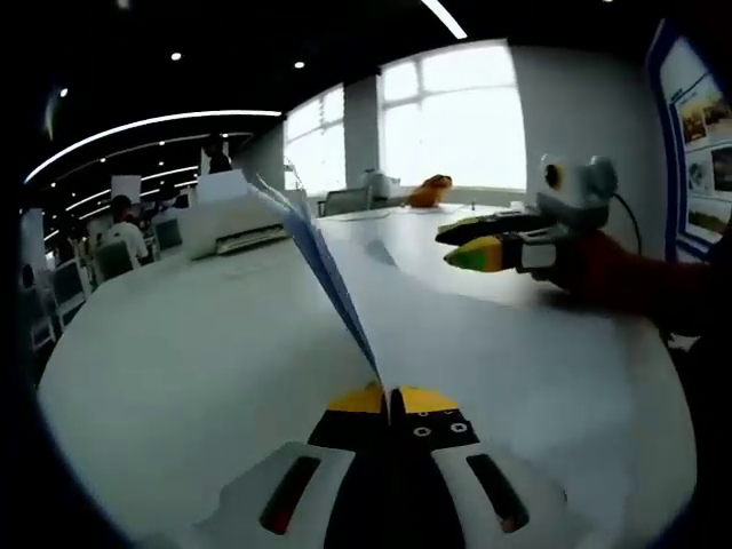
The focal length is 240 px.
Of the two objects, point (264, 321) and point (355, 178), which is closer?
point (264, 321)

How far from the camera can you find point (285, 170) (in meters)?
3.978

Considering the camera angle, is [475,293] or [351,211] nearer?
[475,293]

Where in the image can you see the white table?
(183,366)

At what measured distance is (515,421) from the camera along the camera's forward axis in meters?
0.097

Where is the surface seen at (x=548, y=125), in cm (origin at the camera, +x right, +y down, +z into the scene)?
(148.5, -136.6, 150.6)

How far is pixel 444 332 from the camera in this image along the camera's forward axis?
0.626ft

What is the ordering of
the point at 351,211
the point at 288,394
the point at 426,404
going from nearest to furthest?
1. the point at 426,404
2. the point at 288,394
3. the point at 351,211

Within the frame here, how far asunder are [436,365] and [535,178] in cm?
230.2

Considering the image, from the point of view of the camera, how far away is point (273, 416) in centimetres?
10.9

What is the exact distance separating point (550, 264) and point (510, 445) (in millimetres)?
158

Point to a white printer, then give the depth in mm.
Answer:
(235, 225), 601 mm

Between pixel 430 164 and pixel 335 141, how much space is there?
1.580 meters

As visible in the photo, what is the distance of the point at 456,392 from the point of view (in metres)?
0.126

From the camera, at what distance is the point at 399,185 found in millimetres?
2495

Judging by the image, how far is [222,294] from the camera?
28.7cm

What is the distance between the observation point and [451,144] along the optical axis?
2228mm

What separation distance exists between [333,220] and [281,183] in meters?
3.921

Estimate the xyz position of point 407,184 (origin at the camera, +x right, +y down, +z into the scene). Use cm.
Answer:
(25.8, -105.5, 268.7)
